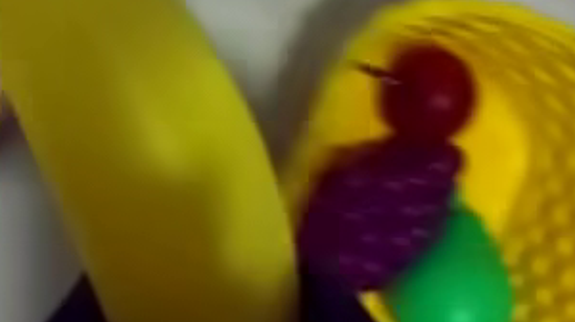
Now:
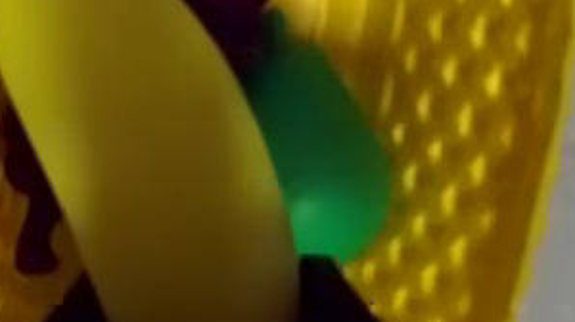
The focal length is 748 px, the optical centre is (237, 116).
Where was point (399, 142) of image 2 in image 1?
[519, 286]
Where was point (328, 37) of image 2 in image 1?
[484, 208]
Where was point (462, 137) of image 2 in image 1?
[569, 289]
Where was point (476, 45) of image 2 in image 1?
out of view
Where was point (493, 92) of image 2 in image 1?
out of view
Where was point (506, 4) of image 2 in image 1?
out of view
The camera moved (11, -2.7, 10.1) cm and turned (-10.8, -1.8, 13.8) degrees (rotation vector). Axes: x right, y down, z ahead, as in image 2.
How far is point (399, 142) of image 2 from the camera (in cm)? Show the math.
In image 1: (519, 286)
Lens distortion: too large to triangulate
Depth: about 27.0 cm
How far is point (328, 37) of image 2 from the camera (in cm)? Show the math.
In image 1: (484, 208)
Lens distortion: too large to triangulate
Depth: about 28.0 cm
